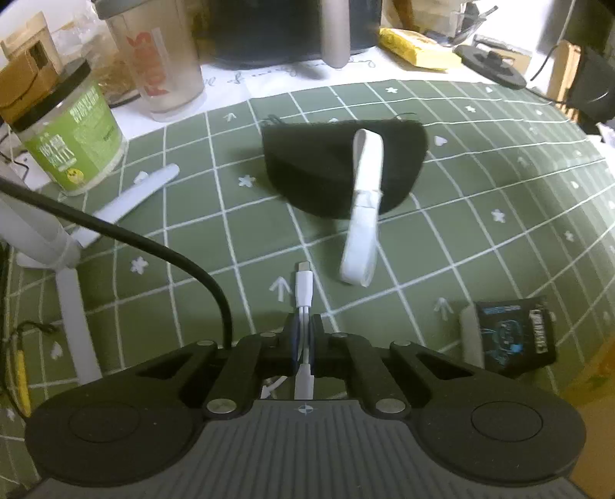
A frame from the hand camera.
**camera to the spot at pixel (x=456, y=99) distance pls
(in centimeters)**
From the viewpoint of this photo, the spot at pixel (x=456, y=99) is 29.3cm away.

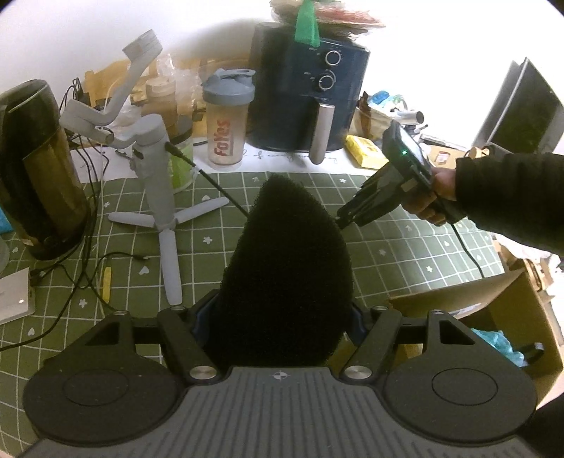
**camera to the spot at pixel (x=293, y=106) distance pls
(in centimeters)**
From the viewpoint of this photo, the spot at pixel (x=293, y=106) is 49.3cm away.

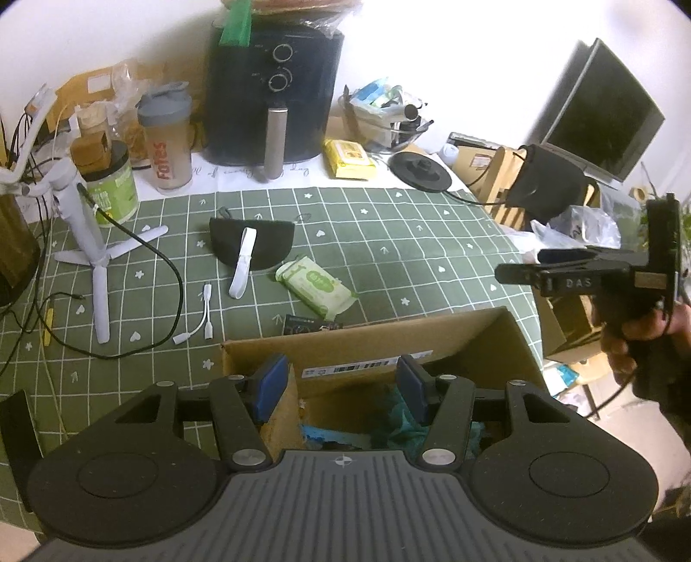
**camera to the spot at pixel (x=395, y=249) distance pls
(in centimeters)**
From the viewpoint of this photo, the spot at pixel (x=395, y=249) is 54.0cm away.

